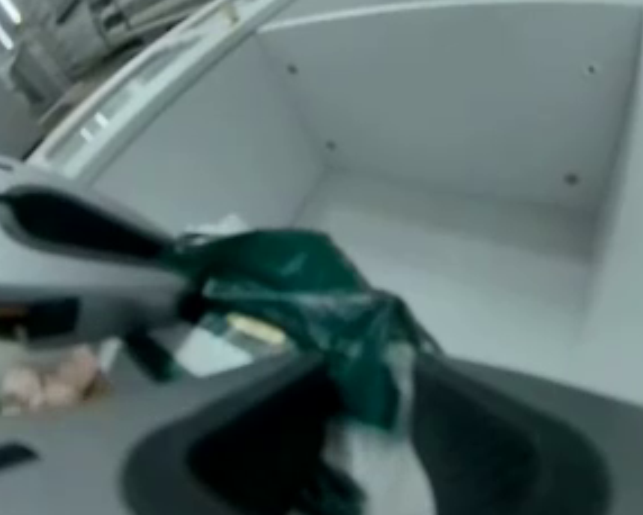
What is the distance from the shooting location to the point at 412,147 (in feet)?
1.207

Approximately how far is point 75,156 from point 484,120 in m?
0.397

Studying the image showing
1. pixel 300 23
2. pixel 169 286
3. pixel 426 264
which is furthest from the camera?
pixel 426 264

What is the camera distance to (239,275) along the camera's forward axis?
0.158m

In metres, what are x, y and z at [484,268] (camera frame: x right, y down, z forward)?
(0.170, 0.016, 0.335)

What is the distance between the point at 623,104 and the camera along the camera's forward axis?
0.185m

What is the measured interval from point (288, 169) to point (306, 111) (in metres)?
0.083

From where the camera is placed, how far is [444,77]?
0.868 ft

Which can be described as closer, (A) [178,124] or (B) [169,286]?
(B) [169,286]

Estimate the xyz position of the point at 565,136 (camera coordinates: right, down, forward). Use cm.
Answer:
(21.6, -10.1, 24.2)

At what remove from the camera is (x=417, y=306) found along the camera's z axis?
1.144 feet

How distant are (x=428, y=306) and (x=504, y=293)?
0.079m

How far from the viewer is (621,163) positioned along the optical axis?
0.657 feet

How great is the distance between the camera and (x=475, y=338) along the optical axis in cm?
30.8

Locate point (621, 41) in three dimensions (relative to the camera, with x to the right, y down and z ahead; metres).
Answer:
(0.206, -0.141, 0.150)

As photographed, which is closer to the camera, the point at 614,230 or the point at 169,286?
the point at 169,286

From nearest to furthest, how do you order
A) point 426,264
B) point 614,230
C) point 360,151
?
point 614,230
point 426,264
point 360,151

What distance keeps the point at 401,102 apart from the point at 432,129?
1.75 inches

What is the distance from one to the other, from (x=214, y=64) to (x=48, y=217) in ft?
0.837

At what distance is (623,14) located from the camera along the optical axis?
13.4cm

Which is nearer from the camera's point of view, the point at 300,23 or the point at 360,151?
the point at 300,23

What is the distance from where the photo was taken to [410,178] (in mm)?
420

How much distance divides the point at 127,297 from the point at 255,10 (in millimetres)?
368
